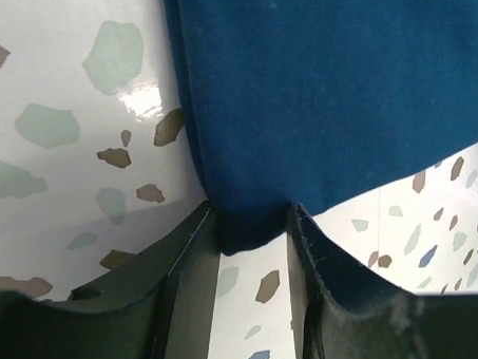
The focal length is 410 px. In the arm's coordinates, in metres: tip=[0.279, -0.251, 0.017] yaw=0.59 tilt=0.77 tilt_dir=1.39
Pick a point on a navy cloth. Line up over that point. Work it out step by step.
Navy cloth: pixel (350, 24)
Where the gripper would land: (247, 206)
Gap right in the picture ≈ 0.046 m
Gap up in the picture ≈ 0.063 m
Picture right, in the arm's axes = (cos(yaw), sin(yaw)) = (cos(0.59), sin(0.59)) = (0.831, 0.556)
Picture up, in the arm's axes = (-sin(yaw), cos(yaw)) = (-0.556, 0.831)
Move = gap right * picture right + gap up * picture up = 0.046 * (0.831, 0.556) + 0.063 * (-0.556, 0.831) = (0.003, 0.078) m
Target = tip + move = (0.279, -0.251) + (0.003, 0.078) = (0.282, -0.173) m
Distance to move = sqrt(0.003^2 + 0.078^2) = 0.078 m
Already lined up (within 0.02 m)? 0.078 >= 0.02, so no
